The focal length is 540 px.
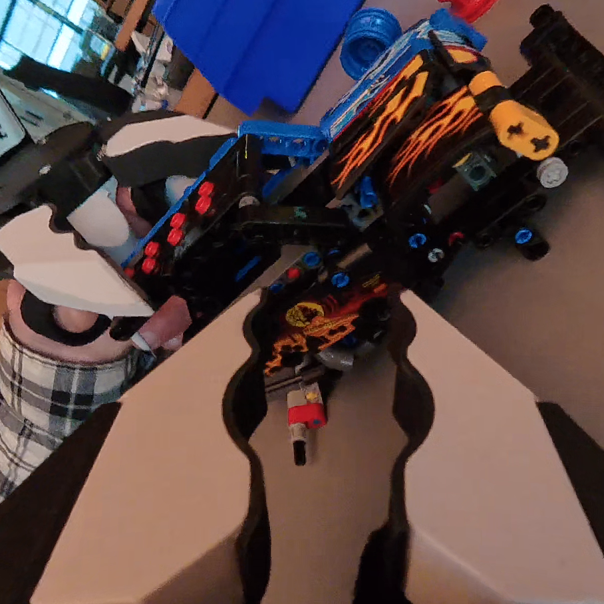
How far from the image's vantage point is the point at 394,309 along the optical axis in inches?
4.85

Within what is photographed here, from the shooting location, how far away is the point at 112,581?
6.3 cm

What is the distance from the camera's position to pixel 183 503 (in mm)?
73

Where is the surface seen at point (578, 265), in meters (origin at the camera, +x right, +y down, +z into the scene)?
(0.079, -0.010, 0.150)

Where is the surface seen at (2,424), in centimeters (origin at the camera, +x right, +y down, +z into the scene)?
(-19.8, 8.4, 36.4)

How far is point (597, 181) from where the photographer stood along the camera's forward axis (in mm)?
157

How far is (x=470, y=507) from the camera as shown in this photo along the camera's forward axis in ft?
0.233

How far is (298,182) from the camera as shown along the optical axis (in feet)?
0.530

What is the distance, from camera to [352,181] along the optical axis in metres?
0.143

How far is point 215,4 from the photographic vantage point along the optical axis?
1.147 feet

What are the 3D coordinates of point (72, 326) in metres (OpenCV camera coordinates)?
(-0.099, 0.013, 0.239)

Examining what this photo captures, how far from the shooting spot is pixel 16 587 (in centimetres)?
6.3
